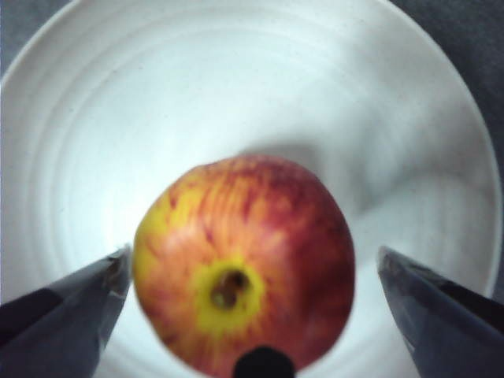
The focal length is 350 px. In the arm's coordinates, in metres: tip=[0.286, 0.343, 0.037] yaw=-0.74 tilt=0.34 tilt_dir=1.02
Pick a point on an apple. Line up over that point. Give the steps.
Apple: at (243, 299)
Going straight down, the gripper lands at: (258, 256)
Offset right in the image ~ -0.002 m
Offset up in the image ~ -0.003 m
Image right, in the arm's axes = (cos(yaw), sin(yaw)) = (cos(-0.74), sin(-0.74)) = (0.738, -0.674)
Image up, in the arm's axes = (-sin(yaw), cos(yaw)) = (0.674, 0.738)
Move = offset right * image right + offset up * image up = -0.002 * (0.738, -0.674) + (-0.003) * (0.674, 0.738) = (-0.003, -0.001) m
New position = tip + move = (0.286, 0.343) + (-0.003, -0.001) = (0.283, 0.342) m
Length of the move = sqrt((-0.003)**2 + (-0.001)**2) = 0.003 m
Lined up already (within 0.02 m)? 0.003 < 0.02, so yes
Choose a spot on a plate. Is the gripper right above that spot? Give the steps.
Plate: at (118, 118)
Going straight down, the gripper lands at: (258, 256)
Offset right in the image ~ -0.065 m
Offset up in the image ~ 0.055 m
Image right, in the arm's axes = (cos(yaw), sin(yaw)) = (cos(-0.74), sin(-0.74)) = (0.738, -0.674)
Image up, in the arm's axes = (-sin(yaw), cos(yaw)) = (0.674, 0.738)
Move = offset right * image right + offset up * image up = -0.065 * (0.738, -0.674) + 0.055 * (0.674, 0.738) = (-0.011, 0.084) m
New position = tip + move = (0.286, 0.343) + (-0.011, 0.084) = (0.275, 0.427) m
Length of the move = sqrt((-0.011)**2 + 0.084**2) = 0.085 m
Lined up (within 0.02 m)? 0.085 >= 0.02, so no
